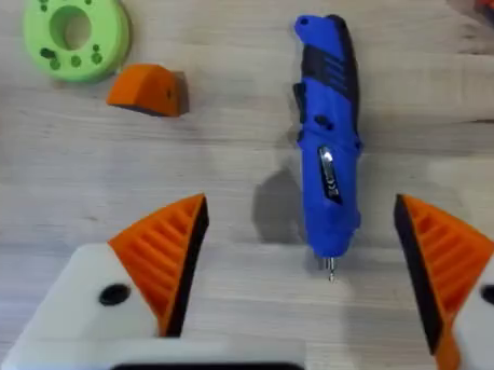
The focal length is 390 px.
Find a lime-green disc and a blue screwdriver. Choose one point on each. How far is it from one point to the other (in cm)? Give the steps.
Lime-green disc: at (81, 65), depth: about 34.3 cm
Blue screwdriver: at (328, 90), depth: about 32.0 cm
Offset across the image: about 21.5 cm
Depth offset = 34.3 - 32.0 = 2.3 cm
Distance = sqrt(offset across the image^2 + depth offset^2) = sqrt(21.5^2 + 2.3^2) = 21.6 cm
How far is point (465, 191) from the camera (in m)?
0.361
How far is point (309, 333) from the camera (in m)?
0.379
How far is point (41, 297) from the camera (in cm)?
38.7
